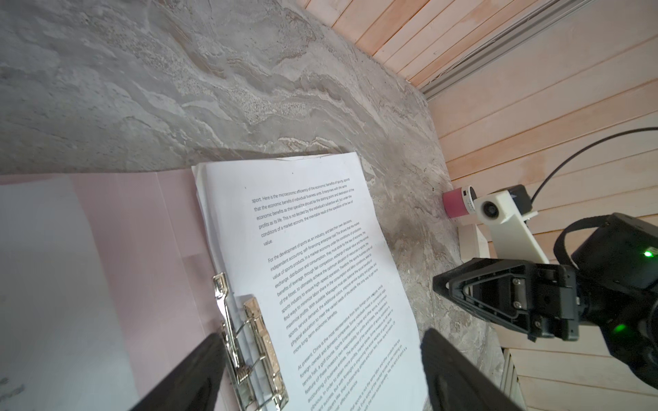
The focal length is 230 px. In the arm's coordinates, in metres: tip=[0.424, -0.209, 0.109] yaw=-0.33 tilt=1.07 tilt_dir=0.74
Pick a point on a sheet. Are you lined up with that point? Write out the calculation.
Sheet: pixel (298, 243)
Spot straight below the gripper: (231, 336)
Offset right in the image ≈ 0.050 m
Offset up in the image ≈ 0.069 m
Image right, in the arm's axes = (cos(yaw), sin(yaw)) = (cos(-0.33), sin(-0.33)) = (0.946, -0.324)
Image up, in the arm's axes = (-sin(yaw), cos(yaw)) = (0.324, 0.946)
Move = offset right × image right + offset up × image up = 0.050 × (0.946, -0.324) + 0.069 × (0.324, 0.946) = (0.070, 0.049) m
Goal = tip + move = (0.424, -0.209) + (0.070, 0.049) = (0.494, -0.160) m
Distance to move = √(0.070² + 0.049²) = 0.085 m
Lined up (within 0.02 m)? 0.085 ≥ 0.02, so no
